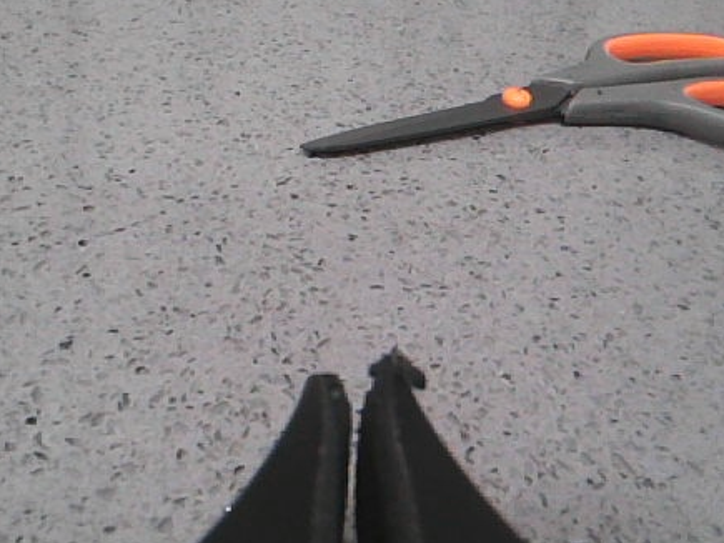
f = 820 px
Of the pair the scissors at (x=573, y=109) and point (x=163, y=362), the one farther out is the scissors at (x=573, y=109).
Point (x=252, y=239) appears at a camera distance of 8.3 inches.
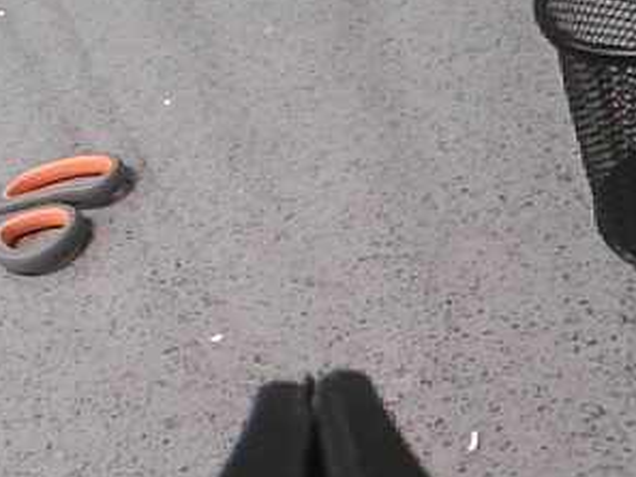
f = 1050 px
Of the pair point (x=46, y=16) and point (x=386, y=465), the one farther out is point (x=46, y=16).
Point (x=148, y=39) appears at a camera distance of 25.1 inches.
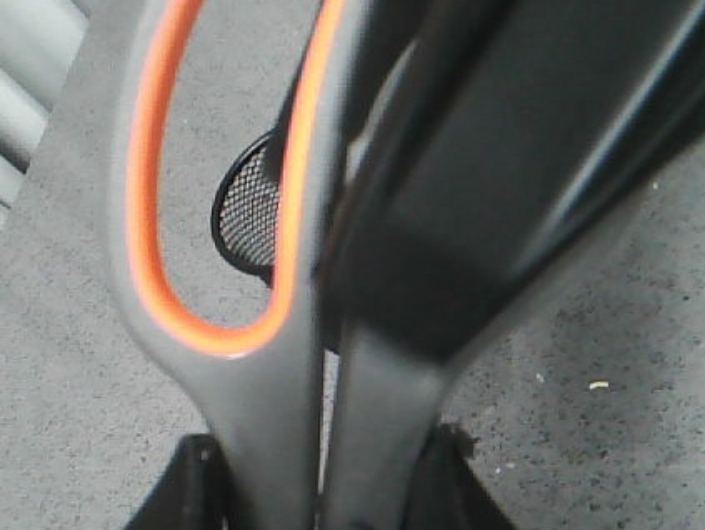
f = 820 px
Of the pair point (x=305, y=225) and the scissors at (x=245, y=215), the one farther out is the scissors at (x=245, y=215).
Point (x=649, y=384) appears at a camera distance of 14.0 inches.
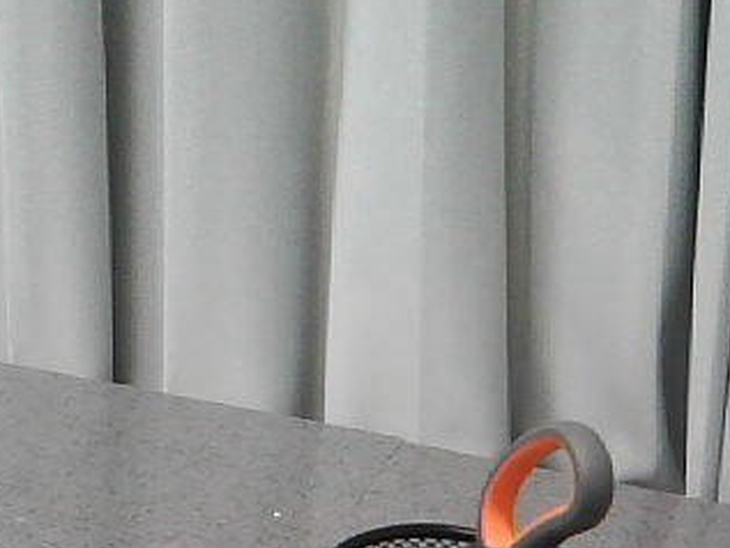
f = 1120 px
Point (x=146, y=247) appears at a camera distance of 31.5 inches.
